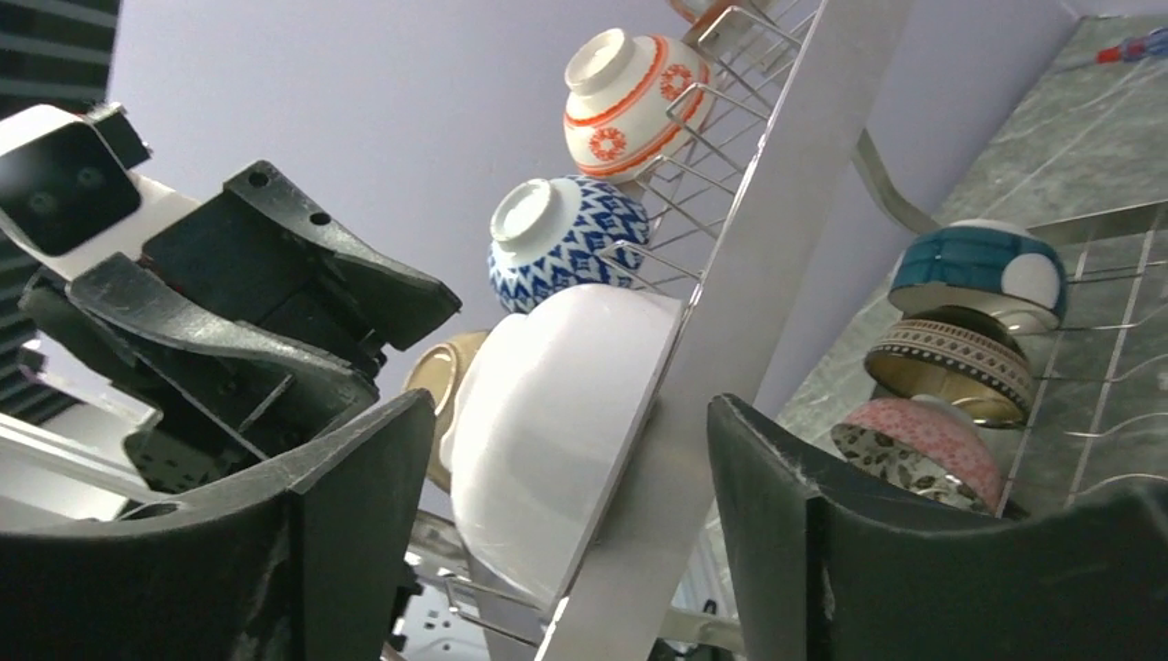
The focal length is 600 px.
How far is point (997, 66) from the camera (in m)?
0.634
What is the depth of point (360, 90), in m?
0.646
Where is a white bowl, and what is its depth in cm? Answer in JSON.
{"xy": [553, 393], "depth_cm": 16.8}
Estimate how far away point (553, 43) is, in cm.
62.0
